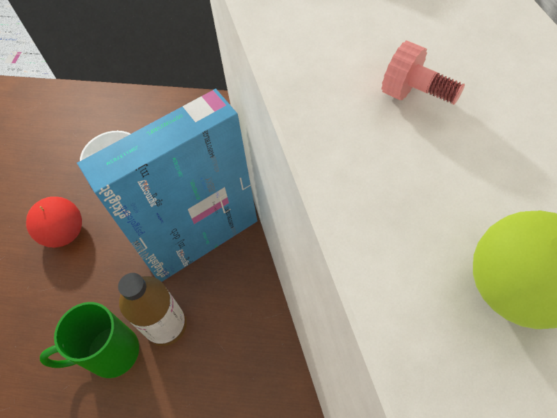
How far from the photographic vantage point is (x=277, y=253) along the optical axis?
24.80 inches

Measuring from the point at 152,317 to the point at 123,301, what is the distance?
0.041 m

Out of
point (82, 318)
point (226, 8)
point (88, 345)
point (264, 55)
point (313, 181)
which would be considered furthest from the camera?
point (88, 345)

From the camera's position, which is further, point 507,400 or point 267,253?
point 267,253

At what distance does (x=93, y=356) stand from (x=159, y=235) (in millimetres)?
169

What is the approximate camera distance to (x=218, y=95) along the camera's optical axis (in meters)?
0.571

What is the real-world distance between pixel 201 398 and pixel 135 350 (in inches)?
4.55

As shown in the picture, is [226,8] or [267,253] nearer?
[226,8]

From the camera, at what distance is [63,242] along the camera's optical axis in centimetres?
74.5

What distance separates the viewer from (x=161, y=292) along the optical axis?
598 millimetres

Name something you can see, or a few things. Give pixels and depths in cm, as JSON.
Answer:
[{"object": "bottle", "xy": [151, 308], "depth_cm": 58.6}, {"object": "box", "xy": [177, 184], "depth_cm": 58.5}, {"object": "bolt", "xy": [417, 76], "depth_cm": 32.6}, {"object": "mug", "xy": [89, 338], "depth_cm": 68.1}]

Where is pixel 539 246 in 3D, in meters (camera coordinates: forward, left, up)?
(0.226, -0.124, -0.018)

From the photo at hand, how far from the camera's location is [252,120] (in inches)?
18.63

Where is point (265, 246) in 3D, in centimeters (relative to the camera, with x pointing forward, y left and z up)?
(76.1, 2.1, -5.9)

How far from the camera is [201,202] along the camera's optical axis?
2.117 feet

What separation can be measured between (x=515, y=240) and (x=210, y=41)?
1.133 meters

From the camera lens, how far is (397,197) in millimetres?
308

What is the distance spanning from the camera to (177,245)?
690 millimetres
